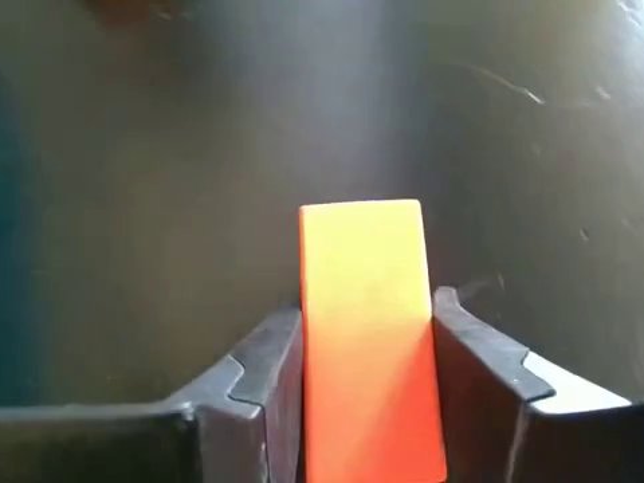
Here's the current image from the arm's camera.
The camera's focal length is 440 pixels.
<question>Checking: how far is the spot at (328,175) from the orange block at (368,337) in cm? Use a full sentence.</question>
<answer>Between the spot at (328,175) and the orange block at (368,337), the distance is 4.0 centimetres.</answer>
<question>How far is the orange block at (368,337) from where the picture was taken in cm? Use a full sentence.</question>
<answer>The camera depth at the orange block at (368,337) is 9.1 centimetres.</answer>
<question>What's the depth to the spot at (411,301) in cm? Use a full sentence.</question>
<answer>The spot at (411,301) has a depth from the camera of 9.2 centimetres.</answer>
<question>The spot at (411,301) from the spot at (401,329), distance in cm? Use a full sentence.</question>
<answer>The distance separating the spot at (411,301) and the spot at (401,329) is roughly 0.6 centimetres.</answer>
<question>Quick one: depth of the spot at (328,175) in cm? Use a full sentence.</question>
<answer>The distance from the camera to the spot at (328,175) is 10.6 centimetres.</answer>
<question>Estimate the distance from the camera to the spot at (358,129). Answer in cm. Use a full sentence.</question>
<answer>The photo places the spot at (358,129) at a depth of 10.8 centimetres.</answer>
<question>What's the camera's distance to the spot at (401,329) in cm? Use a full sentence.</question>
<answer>The spot at (401,329) is at a depth of 9.1 centimetres.</answer>
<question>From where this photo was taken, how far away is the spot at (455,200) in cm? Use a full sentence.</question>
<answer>From the lens, the spot at (455,200) is about 10.5 centimetres away.</answer>
